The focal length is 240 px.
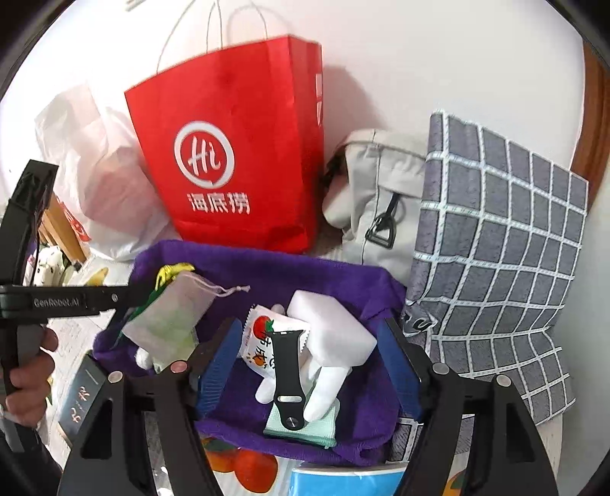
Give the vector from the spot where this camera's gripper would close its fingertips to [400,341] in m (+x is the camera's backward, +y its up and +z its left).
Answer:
(0.042, 0.003, -0.036)

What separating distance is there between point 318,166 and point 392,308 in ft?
0.646

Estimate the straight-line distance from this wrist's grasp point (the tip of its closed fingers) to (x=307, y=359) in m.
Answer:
0.078

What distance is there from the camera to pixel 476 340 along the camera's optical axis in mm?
202

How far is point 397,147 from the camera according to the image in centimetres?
20.0

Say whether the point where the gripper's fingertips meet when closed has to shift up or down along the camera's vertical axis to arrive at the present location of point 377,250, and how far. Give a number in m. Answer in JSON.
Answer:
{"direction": "up", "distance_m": 0.047}

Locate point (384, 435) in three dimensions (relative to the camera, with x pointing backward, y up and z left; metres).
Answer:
(-0.137, -0.136, -0.058)

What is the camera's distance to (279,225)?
28.2cm

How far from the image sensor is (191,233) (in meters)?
0.331

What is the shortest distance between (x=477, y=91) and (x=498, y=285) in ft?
0.872

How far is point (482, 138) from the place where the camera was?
0.475 ft

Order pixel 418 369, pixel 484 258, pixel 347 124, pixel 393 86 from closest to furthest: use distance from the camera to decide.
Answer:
pixel 418 369 < pixel 484 258 < pixel 393 86 < pixel 347 124

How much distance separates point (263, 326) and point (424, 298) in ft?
0.486

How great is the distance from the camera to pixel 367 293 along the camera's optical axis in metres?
0.248

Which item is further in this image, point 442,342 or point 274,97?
point 442,342

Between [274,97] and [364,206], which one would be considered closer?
[274,97]

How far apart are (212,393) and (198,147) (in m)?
0.246

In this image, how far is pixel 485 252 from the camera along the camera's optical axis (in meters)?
0.168

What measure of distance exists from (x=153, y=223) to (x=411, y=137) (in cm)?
38.7

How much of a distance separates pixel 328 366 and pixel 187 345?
138mm

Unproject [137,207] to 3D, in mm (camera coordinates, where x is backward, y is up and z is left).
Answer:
(-291, 83, 274)

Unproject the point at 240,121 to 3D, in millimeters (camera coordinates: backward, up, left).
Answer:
(-193, 135, 68)

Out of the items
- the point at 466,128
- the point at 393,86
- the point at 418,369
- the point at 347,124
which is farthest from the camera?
the point at 347,124

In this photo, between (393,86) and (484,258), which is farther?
(393,86)

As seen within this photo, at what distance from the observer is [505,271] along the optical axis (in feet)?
0.567

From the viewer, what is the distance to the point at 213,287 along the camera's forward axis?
233mm

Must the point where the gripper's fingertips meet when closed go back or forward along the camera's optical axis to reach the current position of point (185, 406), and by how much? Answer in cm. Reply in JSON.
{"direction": "back", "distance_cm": 7.5}
